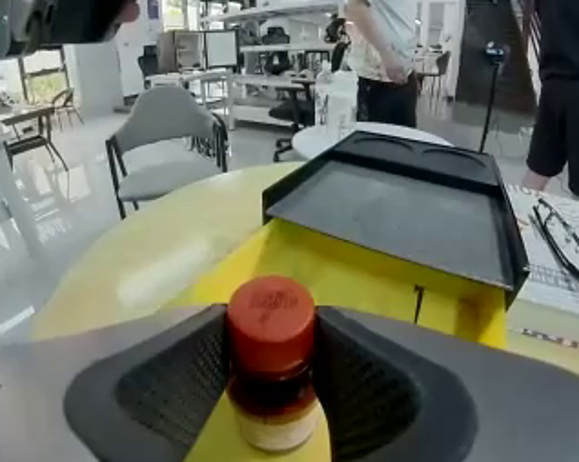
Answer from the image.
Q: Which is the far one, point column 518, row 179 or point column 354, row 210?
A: Point column 518, row 179
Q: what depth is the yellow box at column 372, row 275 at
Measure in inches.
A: 9.7 inches
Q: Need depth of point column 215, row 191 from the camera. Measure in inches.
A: 15.7 inches
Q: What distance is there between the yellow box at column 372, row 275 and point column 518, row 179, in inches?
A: 107.0 inches
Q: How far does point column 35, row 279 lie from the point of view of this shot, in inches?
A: 49.4 inches
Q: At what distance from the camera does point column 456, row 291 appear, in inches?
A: 8.5 inches
